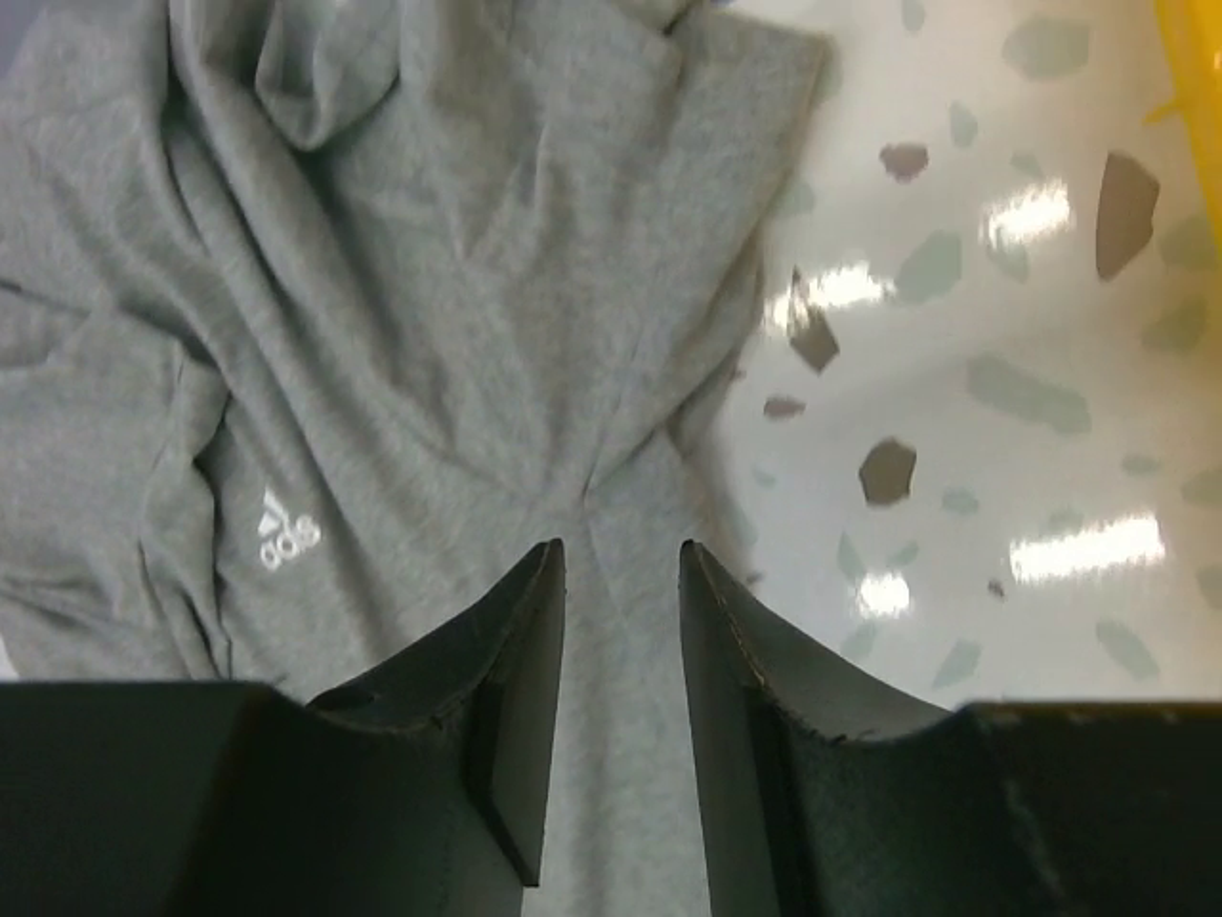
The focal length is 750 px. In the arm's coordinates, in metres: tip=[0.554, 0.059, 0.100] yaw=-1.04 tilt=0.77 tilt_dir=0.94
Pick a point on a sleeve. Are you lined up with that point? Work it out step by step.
Sleeve: pixel (107, 409)
Where the gripper would land if lowered vertically: (718, 485)
Gap right in the picture: about -0.224 m
Gap up in the picture: about 0.017 m
Picture right, in the arm's axes = (cos(yaw), sin(yaw)) = (cos(-1.04), sin(-1.04)) = (0.506, -0.862)
Picture up, in the arm's axes = (-sin(yaw), cos(yaw)) = (0.862, 0.506)
Move = gap right * picture right + gap up * picture up = -0.224 * (0.506, -0.862) + 0.017 * (0.862, 0.506) = (-0.099, 0.202) m
Target = tip + move = (0.554, 0.059) + (-0.099, 0.202) = (0.455, 0.261) m
Distance to move = sqrt((-0.099)^2 + 0.202^2) = 0.225 m
Lined up (within 0.02 m)? 0.225 >= 0.02, so no
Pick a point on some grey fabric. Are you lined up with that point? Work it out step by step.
Grey fabric: pixel (379, 281)
Where the gripper would land if lowered vertically: (718, 485)
Gap right in the picture: about -0.105 m
Gap up in the picture: about 0.060 m
Picture right, in the arm's axes = (cos(yaw), sin(yaw)) = (cos(-1.04), sin(-1.04)) = (0.506, -0.862)
Picture up, in the arm's axes = (-sin(yaw), cos(yaw)) = (0.862, 0.506)
Move = gap right * picture right + gap up * picture up = -0.105 * (0.506, -0.862) + 0.060 * (0.862, 0.506) = (-0.001, 0.121) m
Target = tip + move = (0.554, 0.059) + (-0.001, 0.121) = (0.553, 0.180) m
Distance to move = sqrt((-0.001)^2 + 0.121^2) = 0.121 m
Lined up (within 0.02 m)? 0.121 >= 0.02, so no
